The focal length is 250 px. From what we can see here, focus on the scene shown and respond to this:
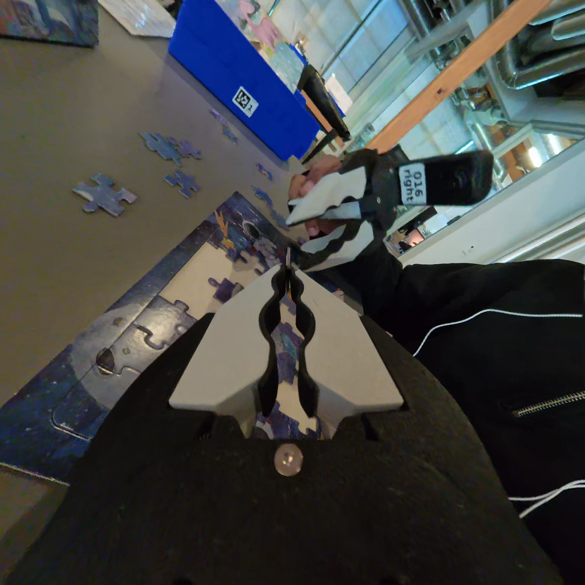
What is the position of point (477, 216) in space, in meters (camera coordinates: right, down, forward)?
(2.016, -0.826, 2.668)

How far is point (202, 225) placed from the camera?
0.231 m

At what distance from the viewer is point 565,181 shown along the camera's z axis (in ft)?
7.727

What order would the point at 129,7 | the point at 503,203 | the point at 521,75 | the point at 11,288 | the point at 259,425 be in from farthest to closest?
the point at 521,75 > the point at 503,203 > the point at 129,7 > the point at 259,425 > the point at 11,288

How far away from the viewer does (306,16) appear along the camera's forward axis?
177.20 inches

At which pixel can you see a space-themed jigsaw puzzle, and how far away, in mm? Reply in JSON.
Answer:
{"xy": [132, 329], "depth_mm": 139}

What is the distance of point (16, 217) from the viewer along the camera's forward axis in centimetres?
12.8

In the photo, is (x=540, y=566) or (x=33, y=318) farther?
(x=33, y=318)

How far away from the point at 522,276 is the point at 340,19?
665.9 cm

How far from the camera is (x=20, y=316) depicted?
109 mm

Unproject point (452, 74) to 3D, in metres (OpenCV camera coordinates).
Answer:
(1.415, -1.931, 2.177)

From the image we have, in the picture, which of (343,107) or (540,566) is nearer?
(540,566)

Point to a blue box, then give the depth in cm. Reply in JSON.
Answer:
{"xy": [240, 88], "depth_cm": 44.5}

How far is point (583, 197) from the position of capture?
7.752 feet

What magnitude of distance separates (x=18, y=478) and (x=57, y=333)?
5.6 centimetres

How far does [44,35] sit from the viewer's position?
0.678 feet

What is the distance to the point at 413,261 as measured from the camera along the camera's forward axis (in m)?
3.054

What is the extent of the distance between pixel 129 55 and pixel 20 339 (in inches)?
15.04

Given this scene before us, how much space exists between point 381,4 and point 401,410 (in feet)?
23.072
